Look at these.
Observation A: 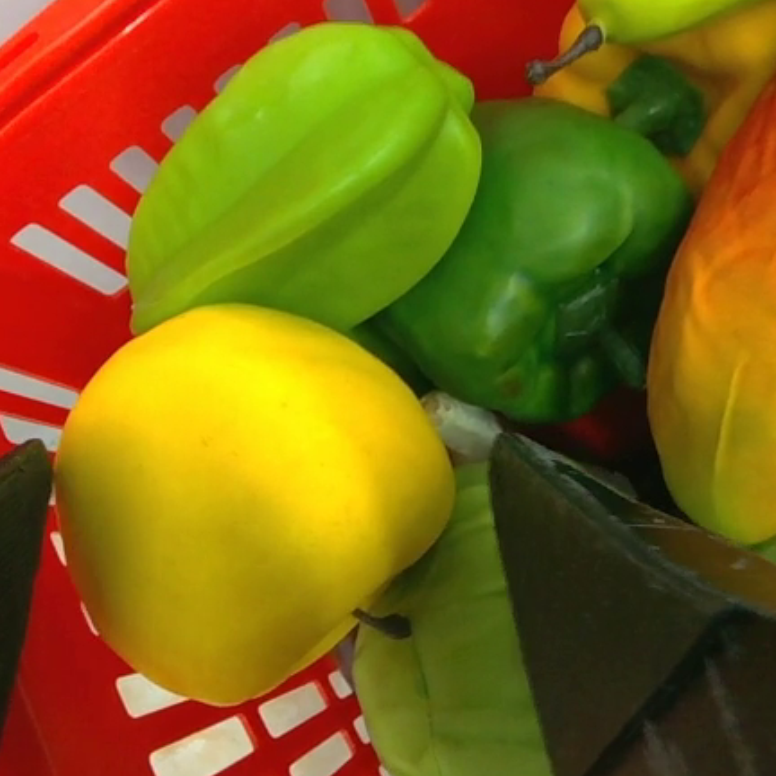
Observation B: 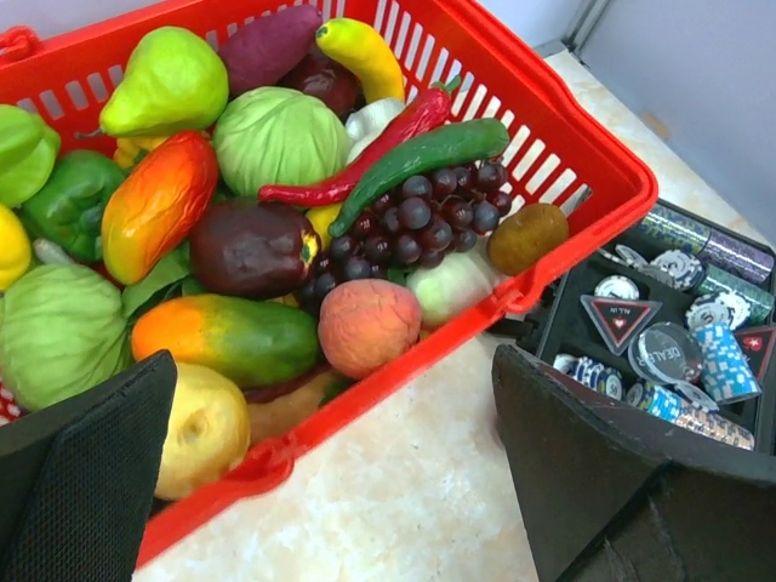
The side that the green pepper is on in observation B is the left.
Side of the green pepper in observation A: right.
